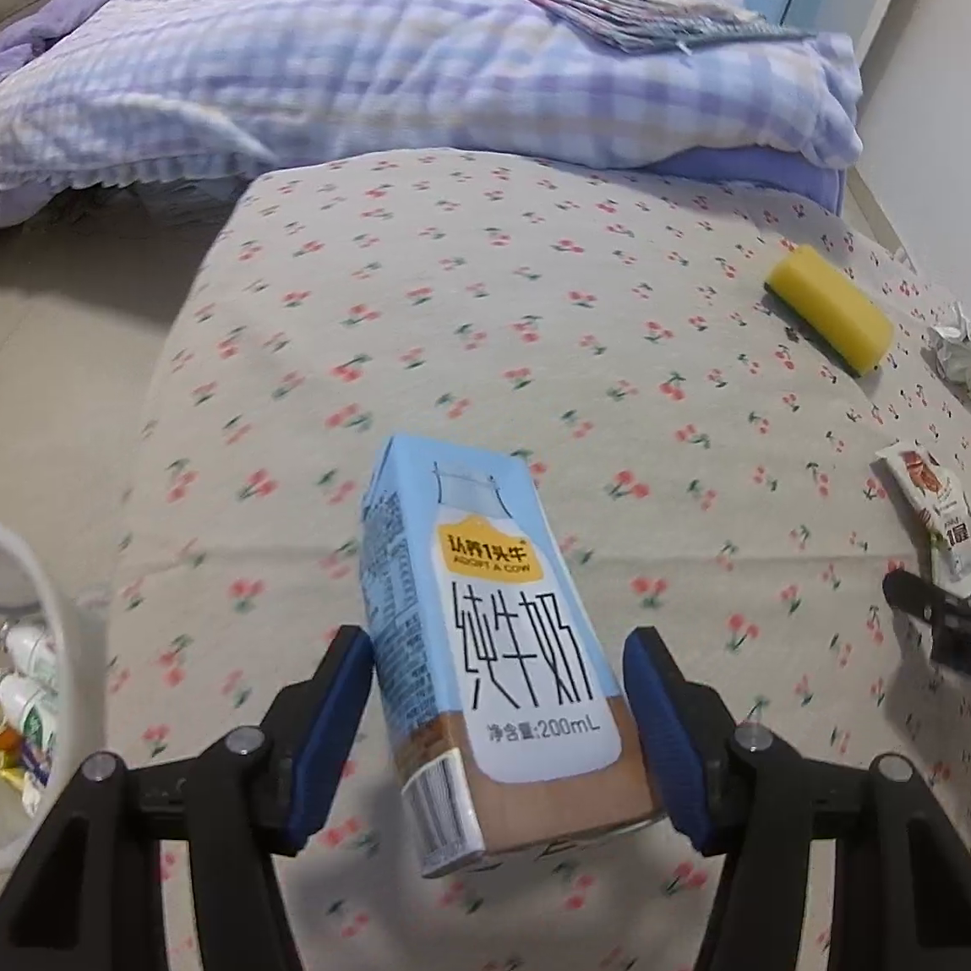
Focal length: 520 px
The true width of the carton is 4.5 centimeters.
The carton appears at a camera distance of 8.4 centimeters.
